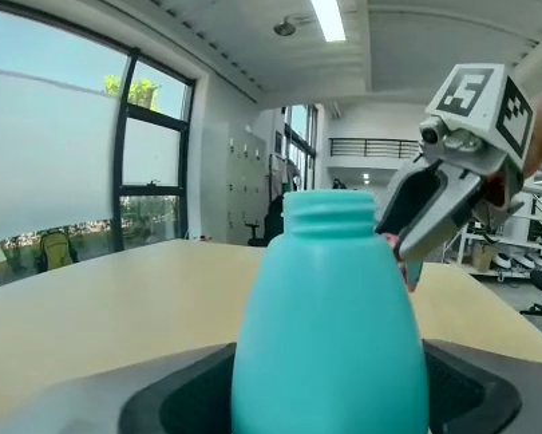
Depth reading at the spot at pixel [153, 180]?
approximately 2.43 m
What's the z-distance of the spot at pixel [194, 190] from the camera?
approximately 2.67 m
Estimate the camera's range to the spot at pixel [182, 90].
approximately 2.68 m
Is the spot at pixel [157, 173] further back in the scene than the spot at pixel [264, 214]? Yes or no?
no
